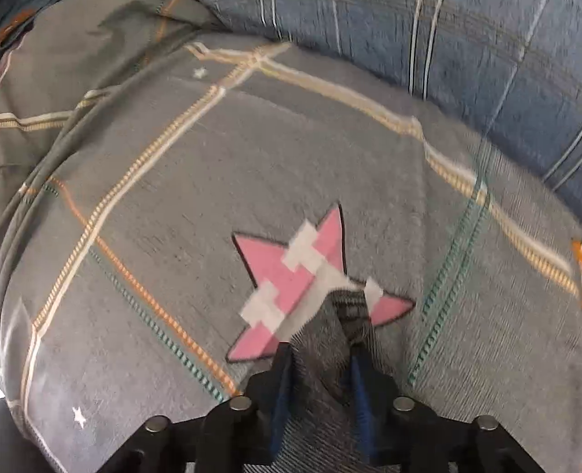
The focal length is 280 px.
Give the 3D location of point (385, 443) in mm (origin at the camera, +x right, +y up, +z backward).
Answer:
(25, -56, -59)

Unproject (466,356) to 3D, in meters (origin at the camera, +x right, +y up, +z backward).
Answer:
(0.104, -0.069, -0.132)

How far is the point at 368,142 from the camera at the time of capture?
187 millimetres

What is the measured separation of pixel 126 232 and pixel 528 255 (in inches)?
11.69

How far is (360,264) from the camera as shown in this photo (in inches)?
6.13

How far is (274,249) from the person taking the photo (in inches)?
6.43

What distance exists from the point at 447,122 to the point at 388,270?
0.500 feet

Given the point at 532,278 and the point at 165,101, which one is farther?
the point at 165,101

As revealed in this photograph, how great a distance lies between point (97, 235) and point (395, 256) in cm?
21.9

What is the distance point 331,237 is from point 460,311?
0.09m

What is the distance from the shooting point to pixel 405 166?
17.8cm

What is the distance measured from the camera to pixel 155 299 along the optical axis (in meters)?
0.17

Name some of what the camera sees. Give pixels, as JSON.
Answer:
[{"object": "pants", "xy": [321, 373]}]

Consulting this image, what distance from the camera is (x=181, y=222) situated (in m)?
0.18

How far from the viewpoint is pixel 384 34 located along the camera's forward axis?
0.20 meters

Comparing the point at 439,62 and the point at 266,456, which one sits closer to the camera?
the point at 266,456

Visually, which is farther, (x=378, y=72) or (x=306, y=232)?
(x=378, y=72)

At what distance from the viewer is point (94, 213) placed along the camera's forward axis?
0.20 m
